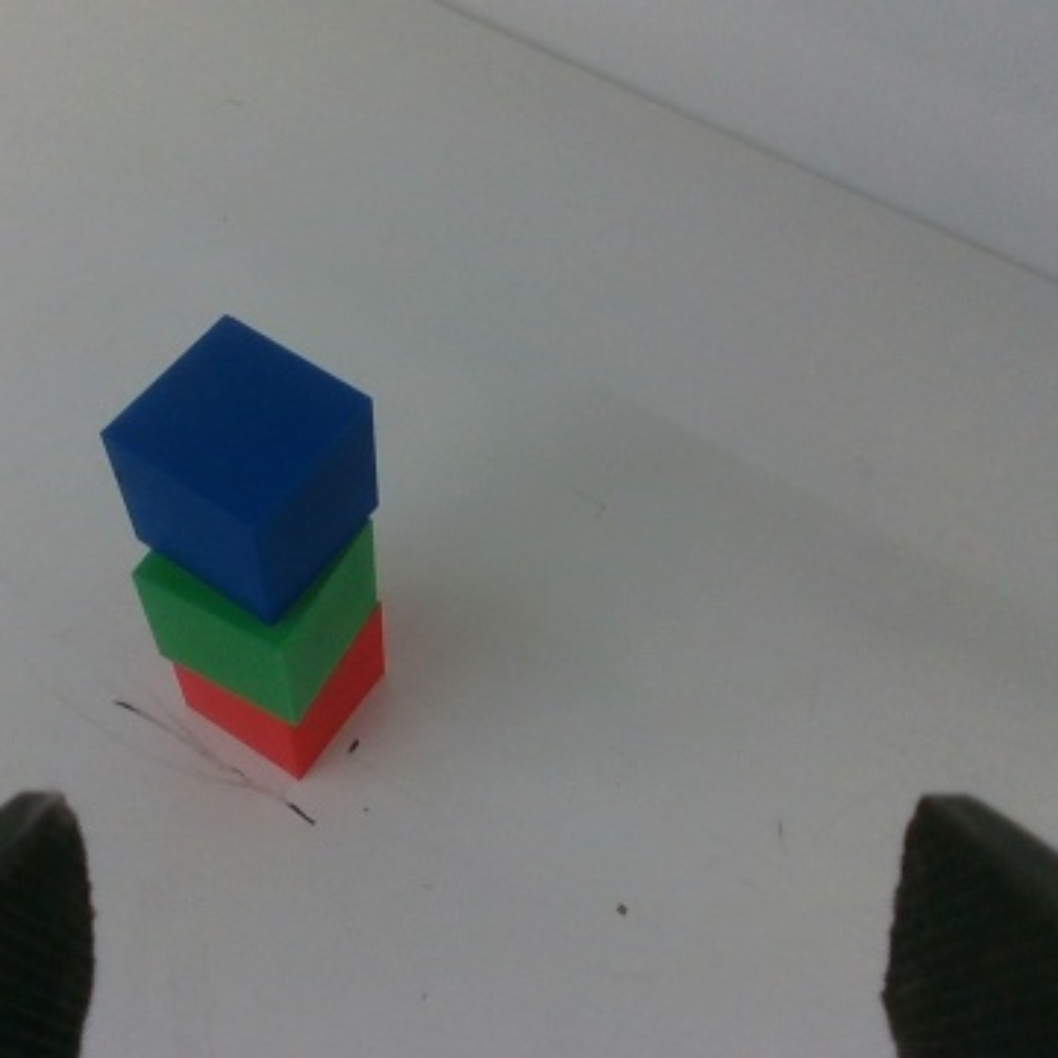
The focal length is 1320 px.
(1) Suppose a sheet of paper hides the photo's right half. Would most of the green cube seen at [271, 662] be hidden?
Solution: no
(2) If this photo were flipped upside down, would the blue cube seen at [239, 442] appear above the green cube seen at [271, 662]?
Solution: no
